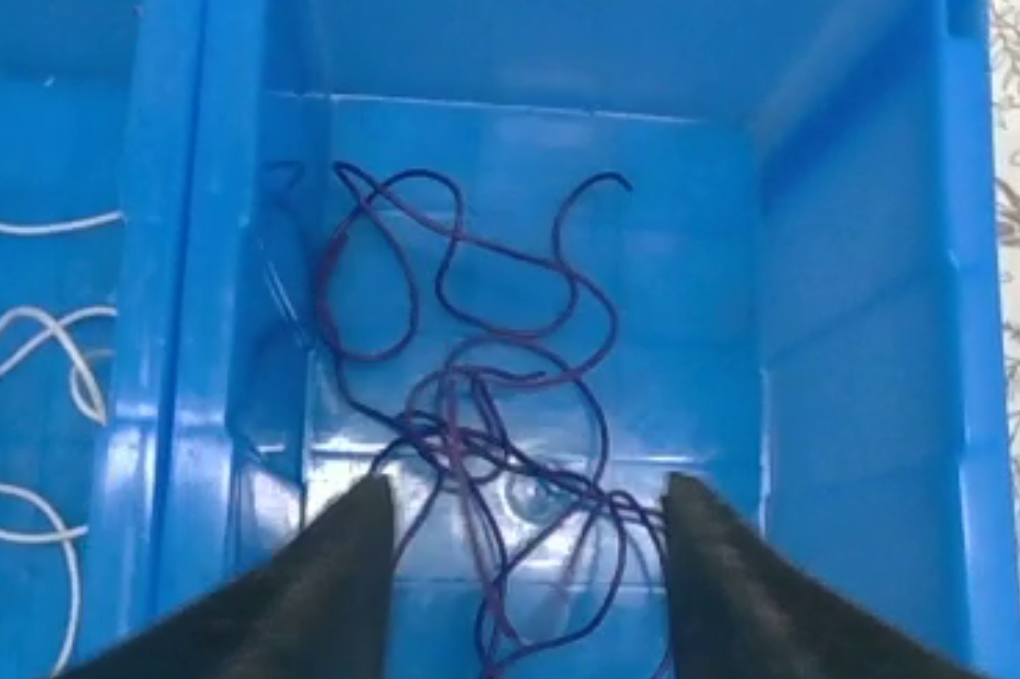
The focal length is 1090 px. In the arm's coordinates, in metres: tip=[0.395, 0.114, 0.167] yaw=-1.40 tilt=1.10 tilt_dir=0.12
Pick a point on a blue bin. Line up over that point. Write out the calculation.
Blue bin: pixel (522, 4)
Where the gripper would land: (480, 552)
Gap right in the image ≈ 0.004 m
Gap up in the image ≈ 0.126 m
Image right, in the arm's axes = (cos(yaw), sin(yaw)) = (cos(-1.40), sin(-1.40)) = (0.170, -0.985)
Image up, in the arm's axes = (-sin(yaw), cos(yaw)) = (0.985, 0.170)
Move = gap right × image right + gap up × image up = 0.004 × (0.170, -0.985) + 0.126 × (0.985, 0.170) = (0.125, 0.017) m
Target = tip + move = (0.395, 0.114) + (0.125, 0.017) = (0.520, 0.131) m
Length of the move = √(0.125² + 0.017²) = 0.126 m
Lined up before the move (within 0.02 m)? 0.126 ≥ 0.02, so no
